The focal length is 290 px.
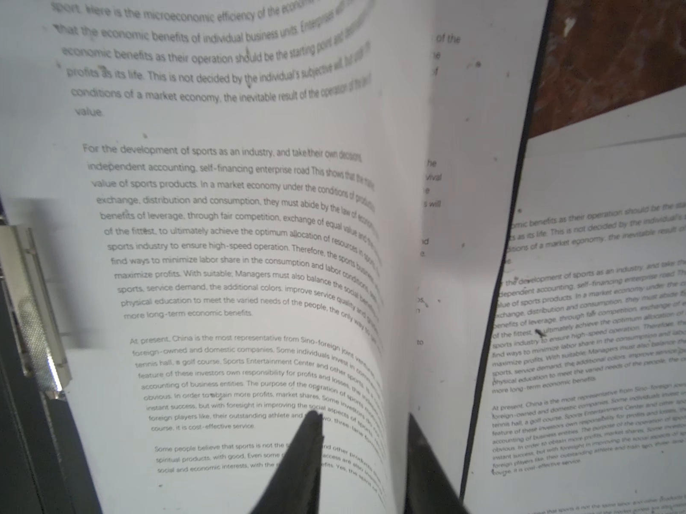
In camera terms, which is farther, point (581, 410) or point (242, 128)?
point (581, 410)

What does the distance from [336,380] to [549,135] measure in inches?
5.91

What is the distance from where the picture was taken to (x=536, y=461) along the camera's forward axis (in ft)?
0.56

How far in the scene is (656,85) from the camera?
0.12 meters

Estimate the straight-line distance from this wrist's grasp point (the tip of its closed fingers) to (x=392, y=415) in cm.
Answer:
7.7

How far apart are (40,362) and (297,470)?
135 millimetres

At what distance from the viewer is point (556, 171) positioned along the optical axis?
5.11 inches

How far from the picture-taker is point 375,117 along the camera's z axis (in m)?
0.12

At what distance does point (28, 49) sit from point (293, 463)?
166 millimetres

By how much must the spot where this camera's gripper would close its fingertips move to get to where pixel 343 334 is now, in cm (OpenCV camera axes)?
(-0.3, -1.4, 5.4)

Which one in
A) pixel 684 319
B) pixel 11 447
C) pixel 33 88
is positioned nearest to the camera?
pixel 33 88

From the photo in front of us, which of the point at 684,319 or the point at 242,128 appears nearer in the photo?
the point at 242,128

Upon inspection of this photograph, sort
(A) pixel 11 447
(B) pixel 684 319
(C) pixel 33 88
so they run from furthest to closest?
(A) pixel 11 447
(B) pixel 684 319
(C) pixel 33 88

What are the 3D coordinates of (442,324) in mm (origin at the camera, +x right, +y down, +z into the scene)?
(52, 33, 148)

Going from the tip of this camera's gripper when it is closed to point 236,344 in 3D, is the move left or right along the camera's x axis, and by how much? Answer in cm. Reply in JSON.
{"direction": "left", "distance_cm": 5.7}

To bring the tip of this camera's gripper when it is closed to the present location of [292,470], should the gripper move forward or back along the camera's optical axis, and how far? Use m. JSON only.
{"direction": "back", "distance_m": 0.025}

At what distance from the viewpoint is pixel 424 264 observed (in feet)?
0.46

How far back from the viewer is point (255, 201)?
0.13m

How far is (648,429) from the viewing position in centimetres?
16.5

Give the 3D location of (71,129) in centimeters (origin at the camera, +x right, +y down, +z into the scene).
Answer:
(-10.9, -4.8, 12.2)

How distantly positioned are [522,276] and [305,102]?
0.423 feet

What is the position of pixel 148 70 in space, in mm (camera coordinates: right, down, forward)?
(-76, -68, 117)

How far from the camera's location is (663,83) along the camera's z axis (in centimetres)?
12.1

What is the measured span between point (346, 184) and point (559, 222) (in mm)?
104

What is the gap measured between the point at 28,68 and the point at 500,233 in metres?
0.20

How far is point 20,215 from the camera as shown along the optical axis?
13.2 cm
